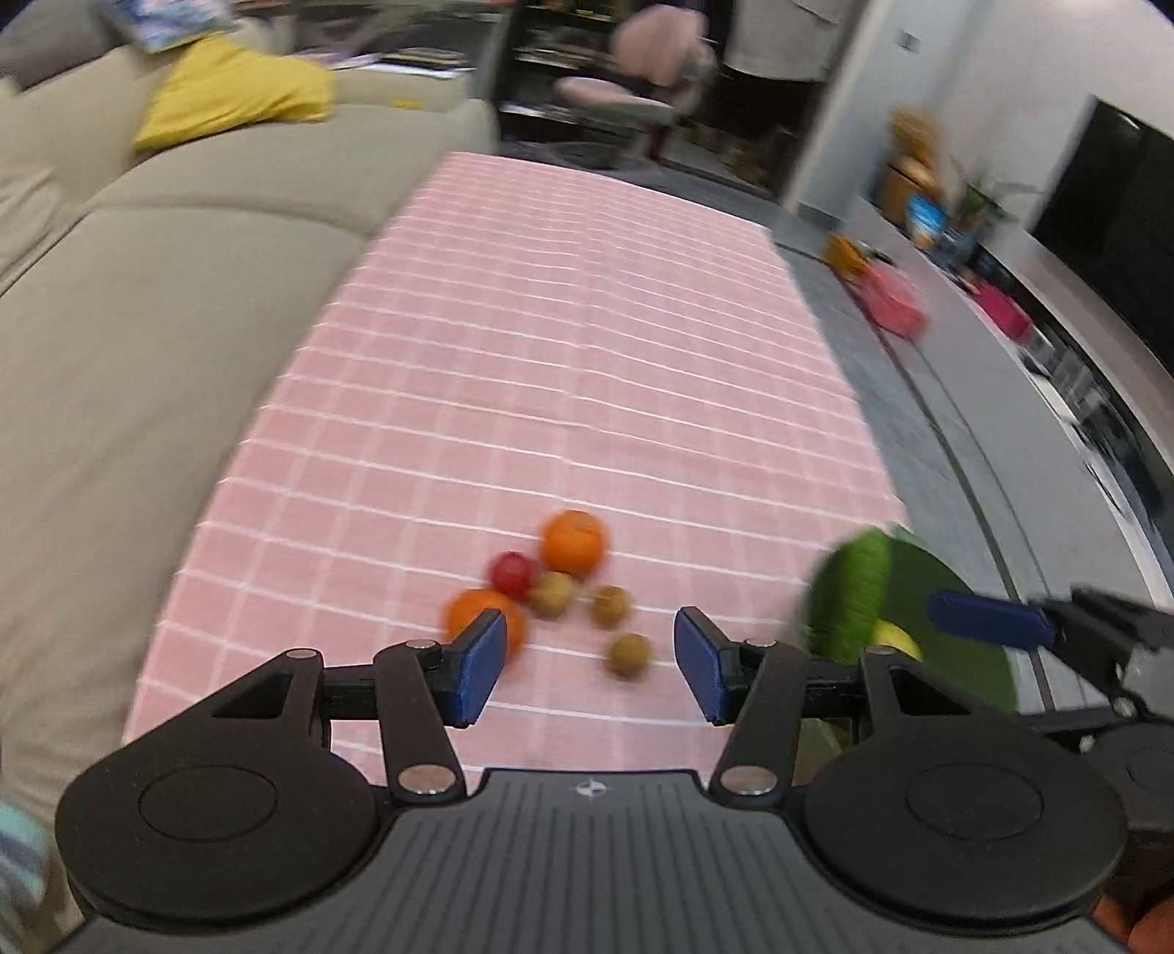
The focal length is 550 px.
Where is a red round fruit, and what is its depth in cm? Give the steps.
Location: (511, 571)
Edges: (491, 563), (532, 583)
Size in the image = √((532 - 491)² + (583 - 563)²) = 46 px
Actual size ≈ 2.7 cm
Distance from the camera = focal length · actual size / size in the image = 550 · 2.7 / 46 = 32.3 cm
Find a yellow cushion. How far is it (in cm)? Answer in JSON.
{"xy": [202, 100], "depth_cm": 67.5}
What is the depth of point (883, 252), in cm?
205.9
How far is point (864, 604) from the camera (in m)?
0.285
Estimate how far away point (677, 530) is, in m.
0.397
